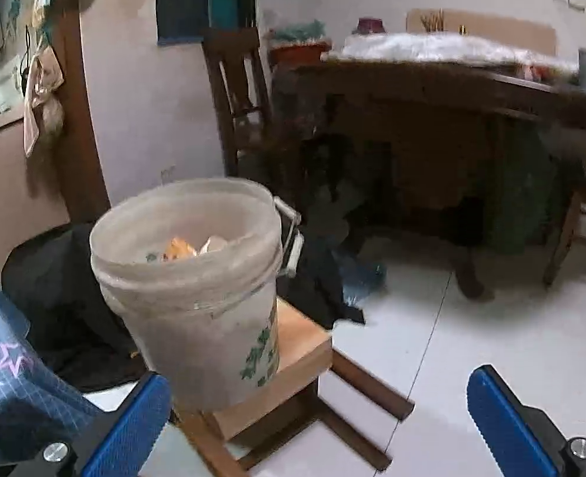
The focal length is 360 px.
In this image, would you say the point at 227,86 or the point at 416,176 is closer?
the point at 416,176

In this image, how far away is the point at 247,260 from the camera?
36.5cm

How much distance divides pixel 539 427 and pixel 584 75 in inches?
42.84

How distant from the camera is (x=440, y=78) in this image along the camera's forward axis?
0.612 m

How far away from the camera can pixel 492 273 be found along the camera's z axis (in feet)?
3.917

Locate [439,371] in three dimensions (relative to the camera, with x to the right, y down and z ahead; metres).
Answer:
(0.380, 0.344, 0.836)

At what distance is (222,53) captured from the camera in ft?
4.783

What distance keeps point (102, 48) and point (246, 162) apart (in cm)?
92.6

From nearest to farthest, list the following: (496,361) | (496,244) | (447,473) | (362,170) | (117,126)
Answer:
(447,473)
(496,361)
(117,126)
(496,244)
(362,170)

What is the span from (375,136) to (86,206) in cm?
105.3

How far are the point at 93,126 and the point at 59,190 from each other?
373 millimetres

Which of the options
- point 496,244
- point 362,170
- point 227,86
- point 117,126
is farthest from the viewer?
point 362,170

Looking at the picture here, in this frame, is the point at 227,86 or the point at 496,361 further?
the point at 227,86

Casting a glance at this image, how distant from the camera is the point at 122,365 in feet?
3.022

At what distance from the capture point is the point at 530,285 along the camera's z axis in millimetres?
1105

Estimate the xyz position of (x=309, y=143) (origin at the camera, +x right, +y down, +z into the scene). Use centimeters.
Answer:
(6.8, -40.8, 150.5)

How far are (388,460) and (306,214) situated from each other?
109.3cm

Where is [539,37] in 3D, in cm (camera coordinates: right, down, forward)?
(111.5, -98.6, 119.5)

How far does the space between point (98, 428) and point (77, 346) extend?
1095 millimetres

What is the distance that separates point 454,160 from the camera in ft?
3.446

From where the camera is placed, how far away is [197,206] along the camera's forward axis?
53.9cm

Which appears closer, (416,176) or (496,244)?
(416,176)

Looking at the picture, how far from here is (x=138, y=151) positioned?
125.4cm
